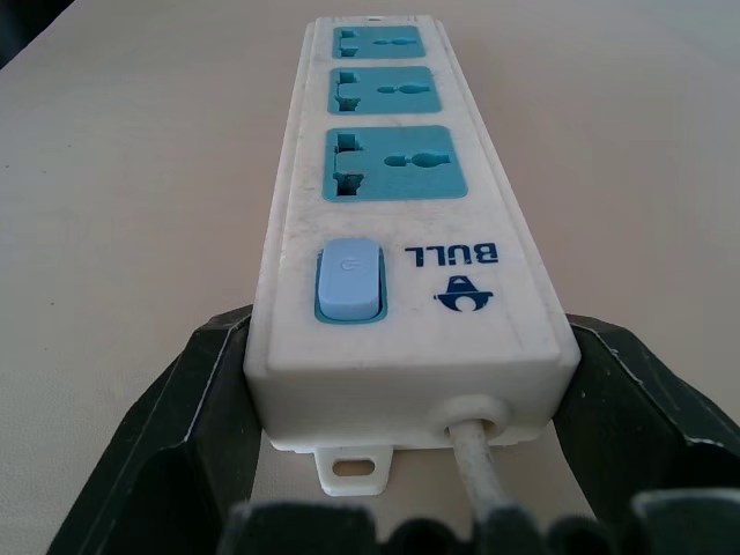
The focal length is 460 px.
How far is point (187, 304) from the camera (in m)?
0.13
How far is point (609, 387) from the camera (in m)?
0.07
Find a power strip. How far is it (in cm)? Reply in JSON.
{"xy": [409, 320], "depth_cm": 7.7}
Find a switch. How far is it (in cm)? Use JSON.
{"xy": [348, 291], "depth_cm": 7.8}
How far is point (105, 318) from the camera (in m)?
0.13
